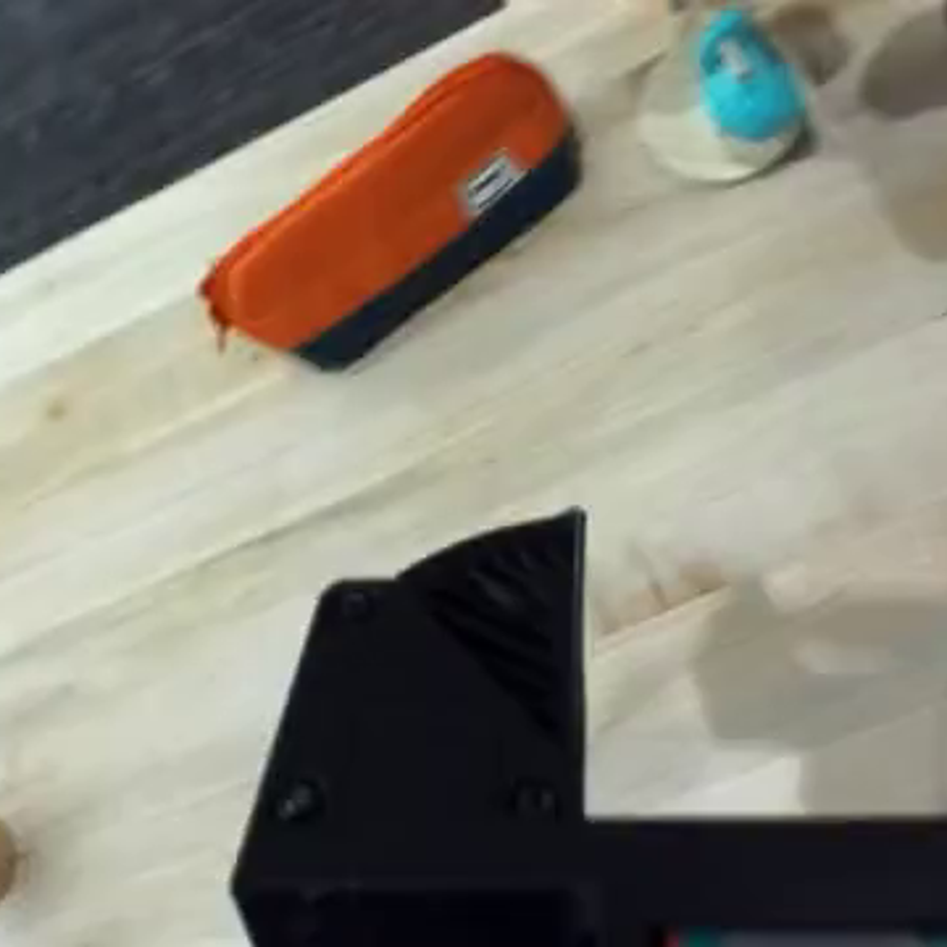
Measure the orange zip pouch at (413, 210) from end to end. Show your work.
Real size ≈ 22.3 cm
Opposite edges: (255, 337), (557, 95)
Apparent size = sqrt((557 - 255)^2 + (337 - 95)^2) = 387 px
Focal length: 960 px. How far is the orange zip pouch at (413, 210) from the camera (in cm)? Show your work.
Distance from the camera = focal length * real size / apparent size = 960 * 22.3 / 387 = 55.3 cm
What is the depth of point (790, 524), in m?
0.506
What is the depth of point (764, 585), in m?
0.503
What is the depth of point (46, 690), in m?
0.606
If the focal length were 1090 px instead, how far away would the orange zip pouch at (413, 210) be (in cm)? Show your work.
Distance from the camera = focal length * real size / apparent size = 1090 * 22.3 / 387 = 62.8 cm
